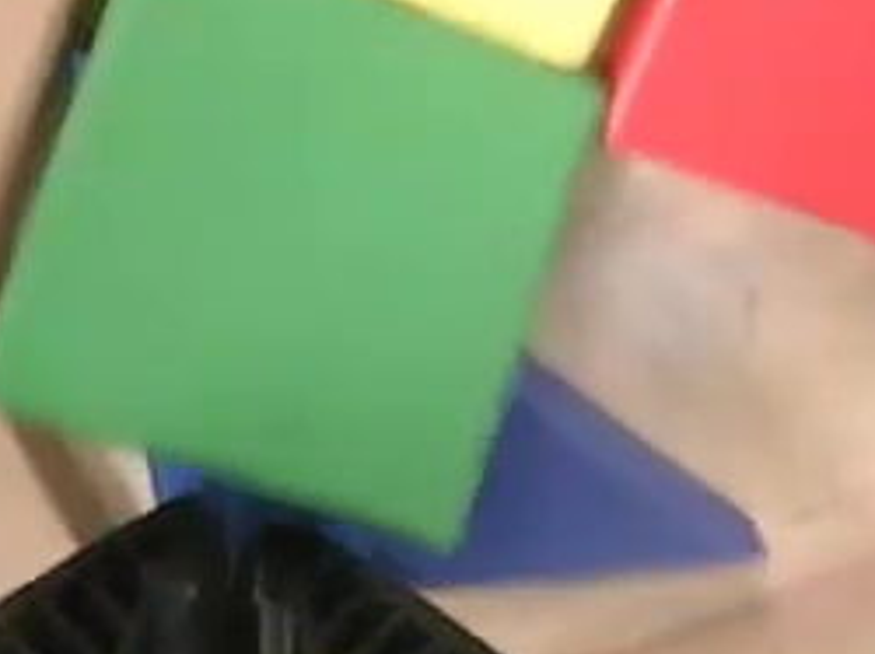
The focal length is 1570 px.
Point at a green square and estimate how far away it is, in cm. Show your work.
Location: (281, 264)
Edges: (54, 150), (533, 306)
Span in pixels = sqrt((533 - 54)**2 + (306 - 150)**2) = 504 px
Physical span ~ 3.7 cm
Distance = focal length * physical span / span in pixels = 1570 * 3.7 / 504 = 11.5 cm
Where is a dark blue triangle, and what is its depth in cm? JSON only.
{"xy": [582, 501], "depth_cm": 13.1}
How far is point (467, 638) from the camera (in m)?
0.111
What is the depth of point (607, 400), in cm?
13.1
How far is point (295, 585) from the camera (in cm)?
11.9
